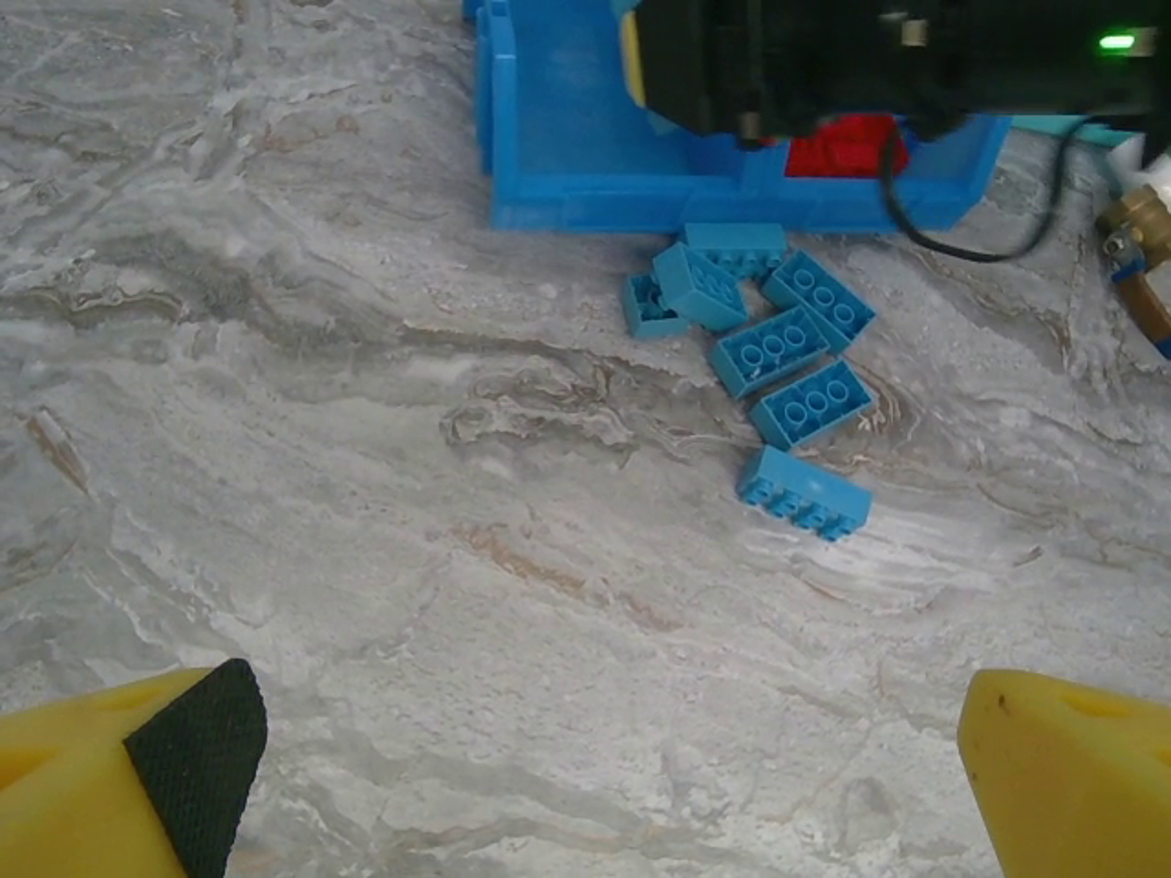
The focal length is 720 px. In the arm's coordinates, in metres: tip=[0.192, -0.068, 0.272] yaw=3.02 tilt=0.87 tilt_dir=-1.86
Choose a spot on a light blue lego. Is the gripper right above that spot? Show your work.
Light blue lego: at (774, 348)
Spot straight below the gripper: (497, 738)
Offset right in the picture ≈ 0.149 m
Offset up in the picture ≈ 0.213 m
Picture right, in the arm's axes = (cos(yaw), sin(yaw)) = (cos(3.02), sin(3.02)) = (-0.993, 0.121)
Picture up, in the arm's axes = (-sin(yaw), cos(yaw)) = (-0.121, -0.993)
Move = offset right × picture right + offset up × picture up = 0.149 × (-0.993, 0.121) + 0.213 × (-0.121, -0.993) = (-0.174, -0.193) m
Goal = tip + move = (0.192, -0.068) + (-0.174, -0.193) = (0.018, -0.261) m
Distance to move = √((-0.174)² + (-0.193)²) = 0.260 m
Lined up (within 0.02 m)? 0.260 ≥ 0.02, so no
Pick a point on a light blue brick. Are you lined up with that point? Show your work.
Light blue brick: at (798, 282)
Spot straight below the gripper: (497, 738)
Offset right in the picture ≈ 0.170 m
Offset up in the picture ≈ 0.263 m
Picture right, in the arm's axes = (cos(yaw), sin(yaw)) = (cos(3.02), sin(3.02)) = (-0.993, 0.121)
Picture up, in the arm's axes = (-sin(yaw), cos(yaw)) = (-0.121, -0.993)
Move = offset right × picture right + offset up × picture up = 0.170 × (-0.993, 0.121) + 0.263 × (-0.121, -0.993) = (-0.201, -0.241) m
Goal = tip + move = (0.192, -0.068) + (-0.201, -0.241) = (-0.009, -0.309) m
Distance to move = √((-0.201)² + (-0.241)²) = 0.314 m
Lined up (within 0.02 m)? 0.314 ≥ 0.02, so no
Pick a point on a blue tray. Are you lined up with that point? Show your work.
Blue tray: at (579, 160)
Spot straight below the gripper: (497, 738)
Offset right in the picture ≈ 0.032 m
Offset up in the picture ≈ 0.346 m
Picture right, in the arm's axes = (cos(yaw), sin(yaw)) = (cos(3.02), sin(3.02)) = (-0.993, 0.121)
Picture up, in the arm's axes = (-sin(yaw), cos(yaw)) = (-0.121, -0.993)
Move = offset right × picture right + offset up × picture up = 0.032 × (-0.993, 0.121) + 0.346 × (-0.121, -0.993) = (-0.074, -0.340) m
Goal = tip + move = (0.192, -0.068) + (-0.074, -0.340) = (0.118, -0.408) m
Distance to move = √((-0.074)² + (-0.340)²) = 0.348 m
Lined up (within 0.02 m)? 0.348 ≥ 0.02, so no
